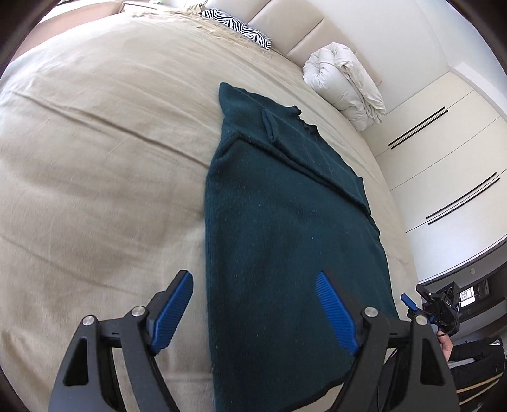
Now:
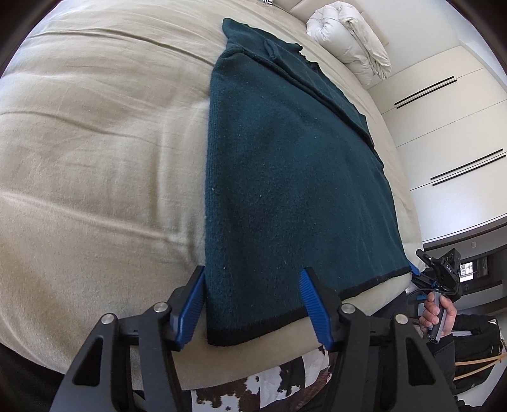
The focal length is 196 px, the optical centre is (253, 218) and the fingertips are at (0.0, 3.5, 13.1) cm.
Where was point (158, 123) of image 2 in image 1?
[155, 272]
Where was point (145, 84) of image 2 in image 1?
[135, 215]
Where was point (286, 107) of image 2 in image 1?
[284, 209]
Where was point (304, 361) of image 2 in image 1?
out of view
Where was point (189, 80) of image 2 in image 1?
[181, 199]
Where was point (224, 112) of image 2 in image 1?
[220, 247]
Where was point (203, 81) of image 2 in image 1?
[196, 197]
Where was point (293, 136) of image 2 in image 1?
[290, 250]
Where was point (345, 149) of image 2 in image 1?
[342, 235]
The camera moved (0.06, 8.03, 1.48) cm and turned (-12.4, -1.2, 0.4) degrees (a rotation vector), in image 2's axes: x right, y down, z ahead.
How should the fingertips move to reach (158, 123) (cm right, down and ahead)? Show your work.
In image 1: (155, 272)
Lens distortion: too large to triangulate
Depth ≈ 11.7 cm
Right of the camera ≈ -6.8 cm
Down from the camera ≈ -6.9 cm
From the fingertips = (right, down, depth) − fingertips = (-6.8, -6.9, 11.7) − (0.0, 3.5, 13.1) = (-6.8, -10.4, -1.4) cm
Between the fingers? no
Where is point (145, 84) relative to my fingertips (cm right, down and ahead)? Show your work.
In image 1: (135, 215)
Lens distortion: too large to triangulate
Depth ≈ 11.5 cm
Right of the camera ≈ -8.9 cm
Down from the camera ≈ -11.1 cm
From the fingertips = (right, down, depth) − fingertips = (-8.9, -11.1, 11.5) − (0.0, 3.5, 13.1) = (-8.9, -14.6, -1.6) cm
Between the fingers? no
